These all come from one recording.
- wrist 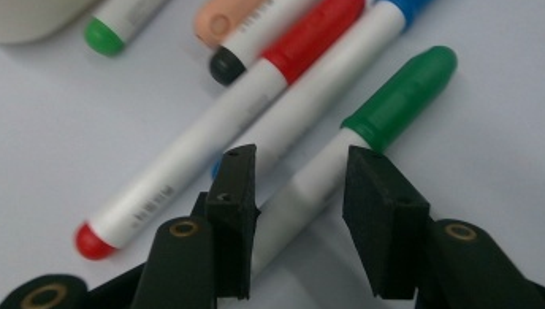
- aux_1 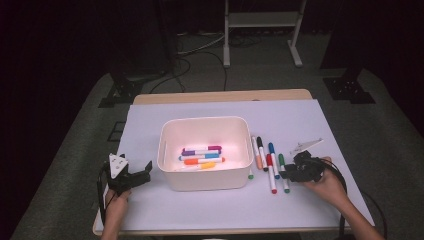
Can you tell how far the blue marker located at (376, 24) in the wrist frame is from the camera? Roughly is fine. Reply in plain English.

The blue marker located at (376, 24) in the wrist frame lies at roughly 5 inches from the camera.

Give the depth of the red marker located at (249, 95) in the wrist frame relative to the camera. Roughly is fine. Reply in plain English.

The red marker located at (249, 95) in the wrist frame has a depth from the camera of 5 inches.

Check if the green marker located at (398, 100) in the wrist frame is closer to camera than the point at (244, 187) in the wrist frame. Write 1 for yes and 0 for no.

0

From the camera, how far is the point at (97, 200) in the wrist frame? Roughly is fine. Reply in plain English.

Seen from the camera, the point at (97, 200) in the wrist frame lies at a depth of 5 inches.

